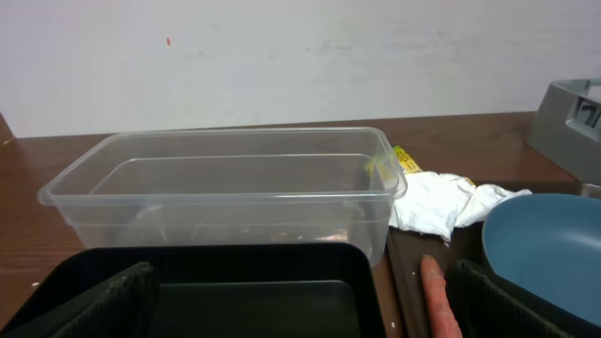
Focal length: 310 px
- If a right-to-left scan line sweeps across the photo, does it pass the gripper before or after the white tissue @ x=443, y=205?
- after
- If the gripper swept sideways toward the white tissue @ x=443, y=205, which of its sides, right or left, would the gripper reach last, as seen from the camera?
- right
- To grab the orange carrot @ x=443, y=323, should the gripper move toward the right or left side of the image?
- right
